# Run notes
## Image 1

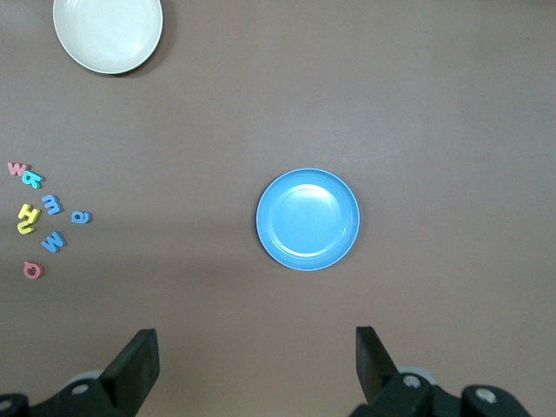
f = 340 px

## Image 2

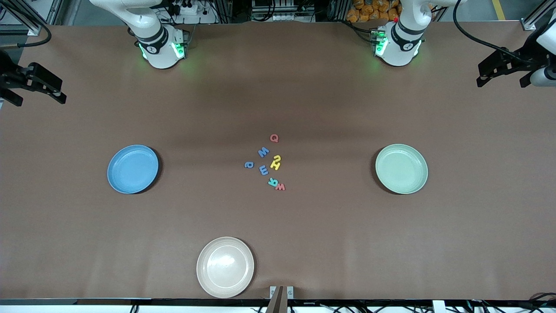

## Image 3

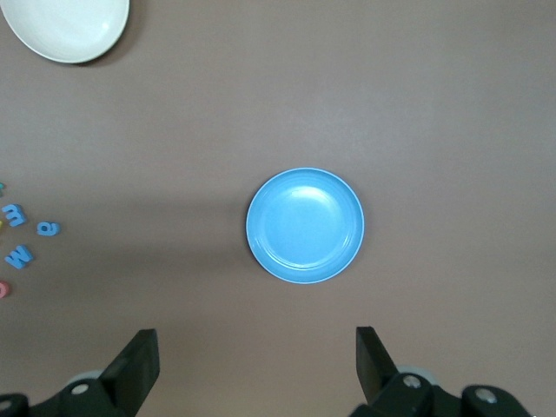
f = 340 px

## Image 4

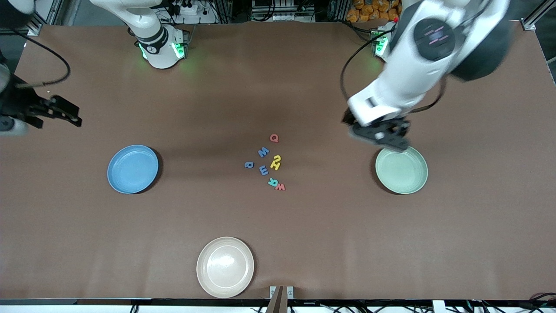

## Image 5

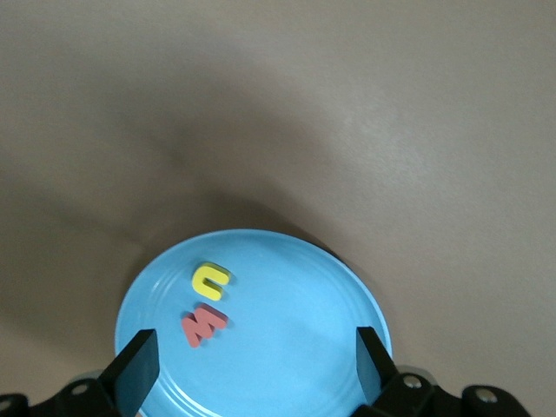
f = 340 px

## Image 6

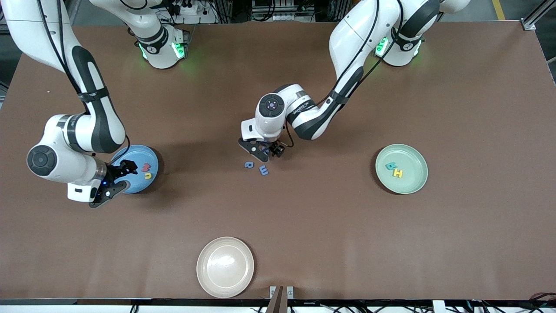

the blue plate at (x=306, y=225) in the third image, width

around 0.196 m

